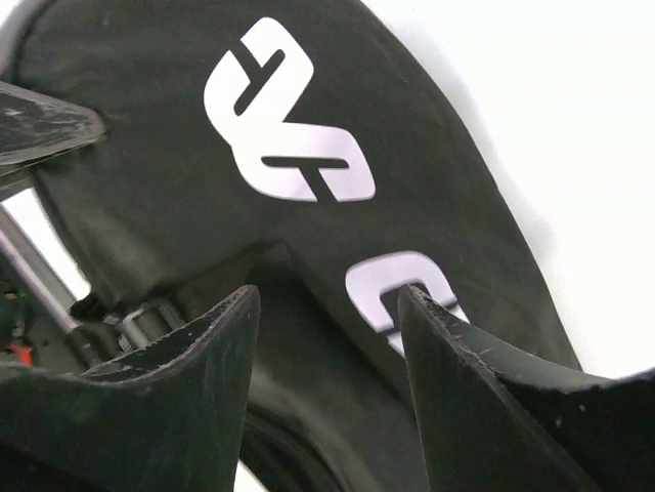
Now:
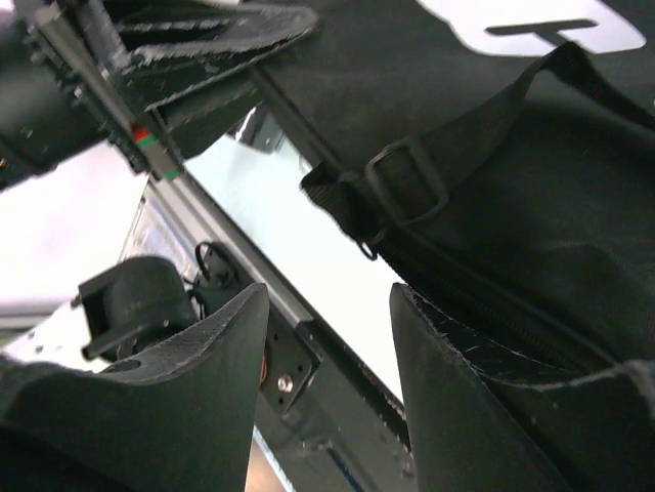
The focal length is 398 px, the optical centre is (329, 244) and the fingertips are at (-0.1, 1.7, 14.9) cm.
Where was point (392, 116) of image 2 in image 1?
[155, 271]
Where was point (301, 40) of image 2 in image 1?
[83, 147]
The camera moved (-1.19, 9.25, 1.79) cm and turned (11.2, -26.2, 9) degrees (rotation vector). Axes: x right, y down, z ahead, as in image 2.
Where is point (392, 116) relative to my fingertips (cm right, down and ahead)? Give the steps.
In image 1: (155, 271)
Lens distortion: small
With the camera's turn undone = (155, 271) rotated by (-11.2, 26.2, -9) degrees = (356, 359)
Disparity in y = 359 - 116 = 243 px
Pixels from centre = 359 - 244 = 115 px
Depth = (focal length × move down - pixels from centre × move ahead) / disparity = (398 × 9.25 - 115 × 1.79) / 243 = (3681.5 - 205.85) / 243 = 3475.65 / 243 = 14.3 cm
Right of the camera = (x - centre x) × depth / focal length = (392 - 329) × 14.3 / 398 = 2.3 cm
Down from the camera = (y - centre y) × depth / focal length = (116 - 244) × 14.3 / 398 = -4.6 cm
Offset = (right, down, depth) - fingertips = (2.3, -4.6, 14.3) - (-0.1, 1.7, 14.9) = (2.4, -6.3, -0.6) cm
Between the fingers? no
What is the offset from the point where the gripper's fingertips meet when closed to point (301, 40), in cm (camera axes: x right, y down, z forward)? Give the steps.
In image 1: (83, 147)
Lens distortion: small
With the camera's turn undone = (83, 147) rotated by (-11.2, 26.2, -9) degrees = (288, 256)
Disparity in y = 256 - 40 = 216 px
Pixels from centre = 256 - 244 = 12 px
Depth = (focal length × move down - pixels from centre × move ahead) / disparity = (398 × 9.25 - 12 × 1.79) / 216 = (3681.5 - 21.48) / 216 = 3660.02 / 216 = 16.9 cm
Right of the camera = (x - centre x) × depth / focal length = (301 - 329) × 16.9 / 398 = -1.2 cm
Down from the camera = (y - centre y) × depth / focal length = (40 - 244) × 16.9 / 398 = -8.7 cm
Offset = (right, down, depth) - fingertips = (-1.2, -8.7, 16.9) - (-0.1, 1.7, 14.9) = (-1.1, -10.4, 2.0) cm
Between the fingers? no
